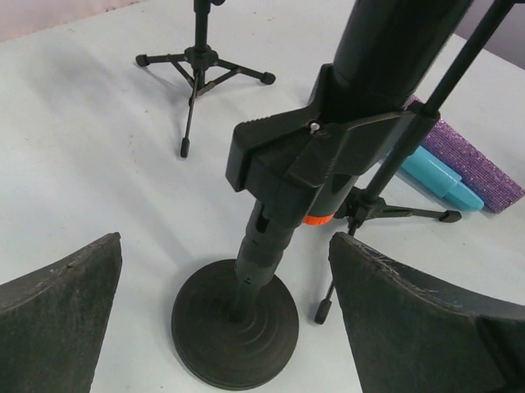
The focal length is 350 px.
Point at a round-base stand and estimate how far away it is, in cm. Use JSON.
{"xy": [235, 354], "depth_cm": 28.4}
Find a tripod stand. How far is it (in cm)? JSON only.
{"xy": [201, 56], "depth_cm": 42.0}
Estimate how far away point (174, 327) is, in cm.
29.6
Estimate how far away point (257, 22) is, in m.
0.611
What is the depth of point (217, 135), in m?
0.441
